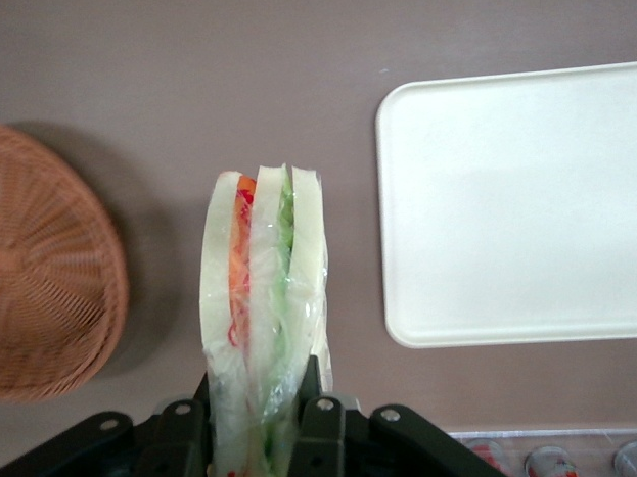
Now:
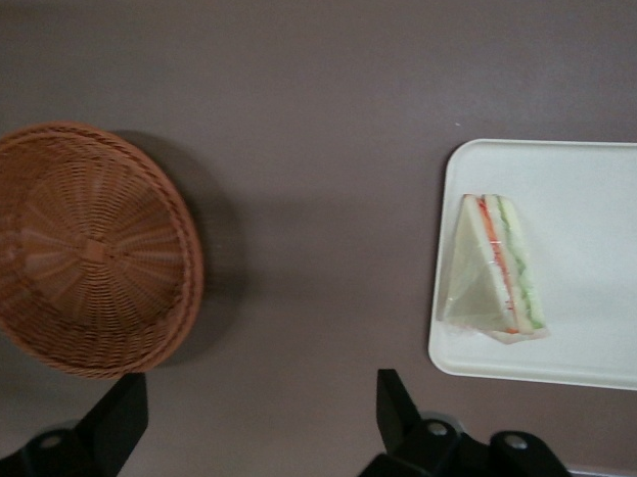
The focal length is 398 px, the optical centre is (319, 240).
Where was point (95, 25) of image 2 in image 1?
out of view
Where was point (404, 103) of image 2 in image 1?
[322, 54]
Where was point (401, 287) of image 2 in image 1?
[348, 259]
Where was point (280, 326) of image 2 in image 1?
hidden
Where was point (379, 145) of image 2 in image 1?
[302, 104]
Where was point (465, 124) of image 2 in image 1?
[393, 69]
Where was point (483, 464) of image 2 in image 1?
on the gripper
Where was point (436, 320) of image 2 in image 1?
[389, 292]
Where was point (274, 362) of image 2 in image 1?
hidden
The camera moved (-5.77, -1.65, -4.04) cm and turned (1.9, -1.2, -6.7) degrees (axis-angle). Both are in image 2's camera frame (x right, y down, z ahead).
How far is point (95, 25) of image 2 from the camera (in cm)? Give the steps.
Match in image 1: out of view, so can't triangulate
Estimated depth ≈ 43.0 cm
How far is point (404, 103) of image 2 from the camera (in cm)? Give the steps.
Match in image 1: (322, 54)
Lens distortion: small
Corrected for the turn = (322, 54) rotated by (-1.9, 1.2, 6.7) degrees = (351, 72)
Disparity in x = 351 - 404 = -53 px
Pixels from centre = 351 - 319 = 32 px
Depth = (focal length · move right - pixels from centre · move ahead) / disparity = (398 · (-5.77) - 32 · (-4.04)) / (-53) = (-2296.46 - (-129.28)) / (-53) = -2167.18 / (-53) = 40.9 cm
